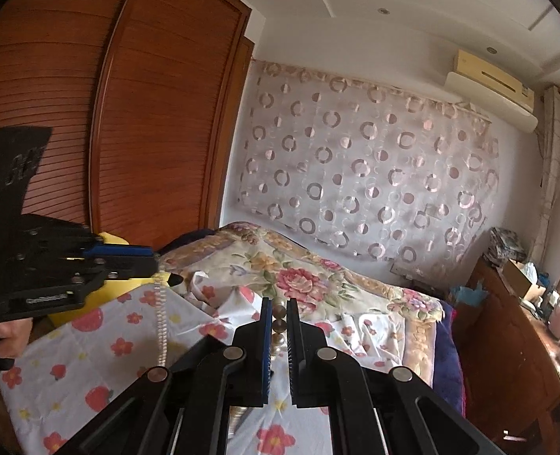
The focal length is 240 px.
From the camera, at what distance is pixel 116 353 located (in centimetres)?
31.3

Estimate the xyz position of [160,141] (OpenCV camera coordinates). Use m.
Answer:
(-0.525, -0.390, 0.941)

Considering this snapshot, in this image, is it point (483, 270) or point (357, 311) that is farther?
point (483, 270)

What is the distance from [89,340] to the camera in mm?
312

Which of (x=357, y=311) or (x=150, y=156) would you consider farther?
(x=357, y=311)

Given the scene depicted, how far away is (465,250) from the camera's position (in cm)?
160.9

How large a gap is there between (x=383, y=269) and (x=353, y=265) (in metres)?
0.274

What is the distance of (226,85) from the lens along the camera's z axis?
114.5cm

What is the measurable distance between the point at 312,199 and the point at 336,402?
2.091 meters

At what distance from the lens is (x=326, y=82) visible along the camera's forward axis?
70.43 inches

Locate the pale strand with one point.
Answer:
(161, 322)

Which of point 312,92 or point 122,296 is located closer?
point 122,296

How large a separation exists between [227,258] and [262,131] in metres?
1.427

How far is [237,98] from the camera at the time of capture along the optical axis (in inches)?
78.49

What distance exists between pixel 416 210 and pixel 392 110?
32.89 inches

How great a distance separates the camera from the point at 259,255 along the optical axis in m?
1.283

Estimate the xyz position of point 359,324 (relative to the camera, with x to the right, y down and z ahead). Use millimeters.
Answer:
(338, 405, 934)

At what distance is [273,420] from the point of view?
282 mm
